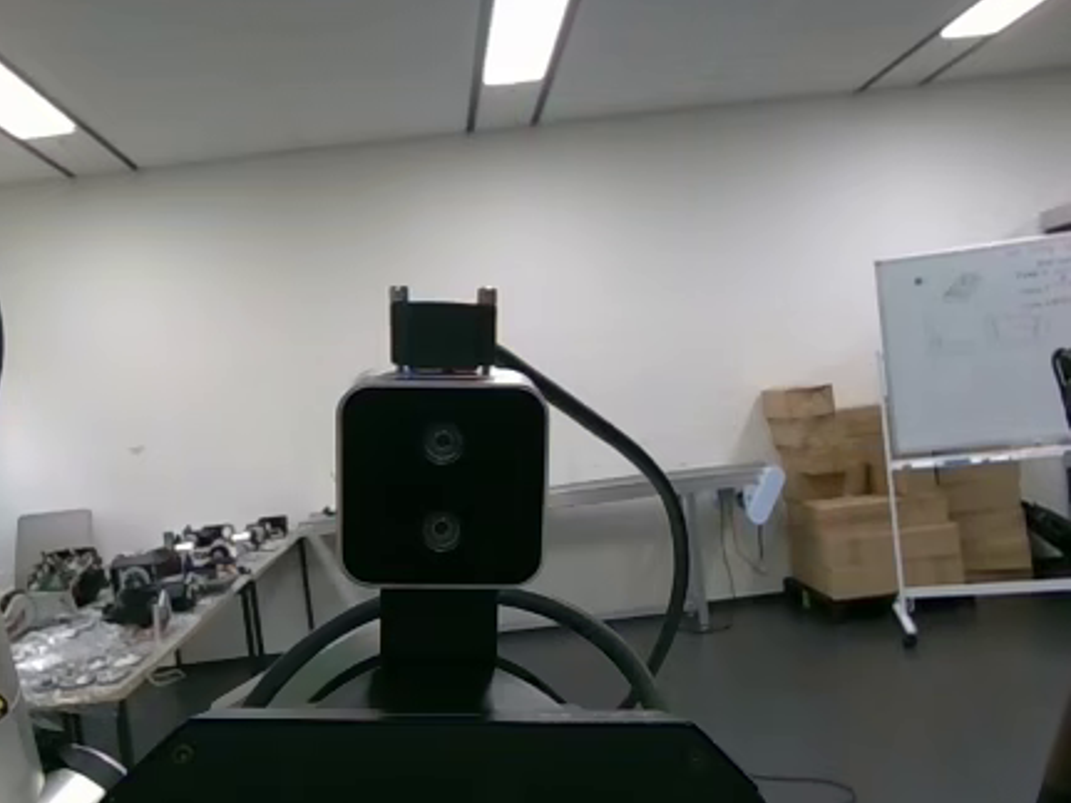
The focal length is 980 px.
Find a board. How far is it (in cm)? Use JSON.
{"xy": [972, 349], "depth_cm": 403.5}
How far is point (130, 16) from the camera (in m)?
3.438
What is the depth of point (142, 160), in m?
4.931
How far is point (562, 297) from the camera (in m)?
5.008
